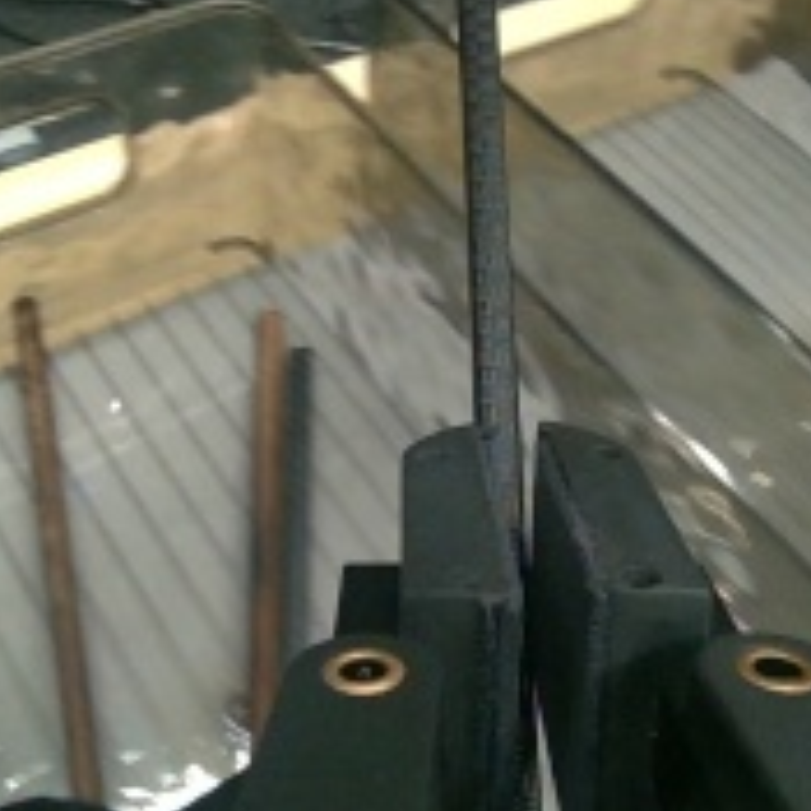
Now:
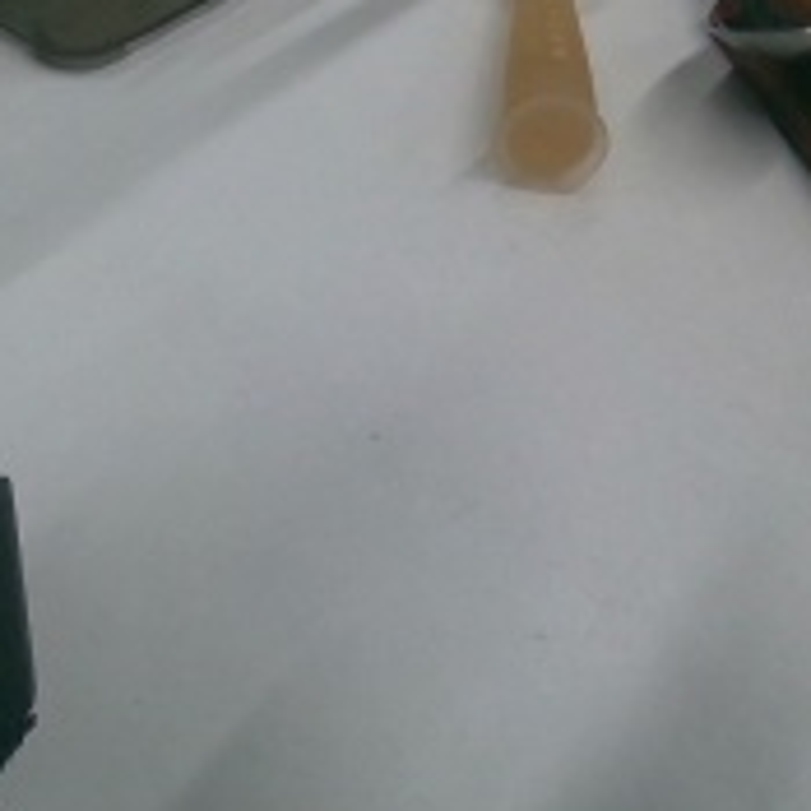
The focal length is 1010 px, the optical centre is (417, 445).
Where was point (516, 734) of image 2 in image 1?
out of view
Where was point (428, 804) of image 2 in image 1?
out of view
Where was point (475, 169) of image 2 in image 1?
out of view
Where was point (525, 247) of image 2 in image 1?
out of view
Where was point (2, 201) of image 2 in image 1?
out of view
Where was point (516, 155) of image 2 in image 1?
out of view
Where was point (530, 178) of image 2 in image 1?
out of view
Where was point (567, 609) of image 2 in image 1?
out of view
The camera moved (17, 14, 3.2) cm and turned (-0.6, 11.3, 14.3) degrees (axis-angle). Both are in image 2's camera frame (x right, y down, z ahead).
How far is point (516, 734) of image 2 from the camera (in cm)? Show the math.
Same point in image 1: out of view, so can't triangulate
Depth by eye ≈ 13.0 cm
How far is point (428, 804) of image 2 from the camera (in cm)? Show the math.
Same point in image 1: out of view, so can't triangulate
Depth by eye ≈ 12.3 cm
